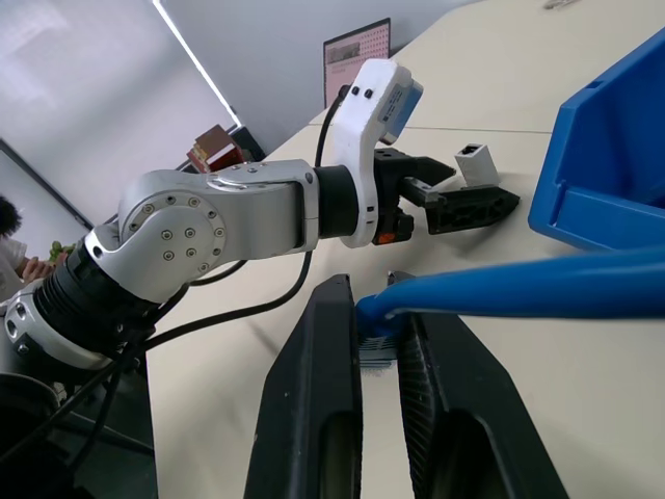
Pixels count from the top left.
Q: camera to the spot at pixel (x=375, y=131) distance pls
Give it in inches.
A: Around 10.2in
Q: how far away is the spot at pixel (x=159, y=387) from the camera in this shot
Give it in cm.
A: Around 36.6cm
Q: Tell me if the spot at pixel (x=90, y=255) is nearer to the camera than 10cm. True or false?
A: False
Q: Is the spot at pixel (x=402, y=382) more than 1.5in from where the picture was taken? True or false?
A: True
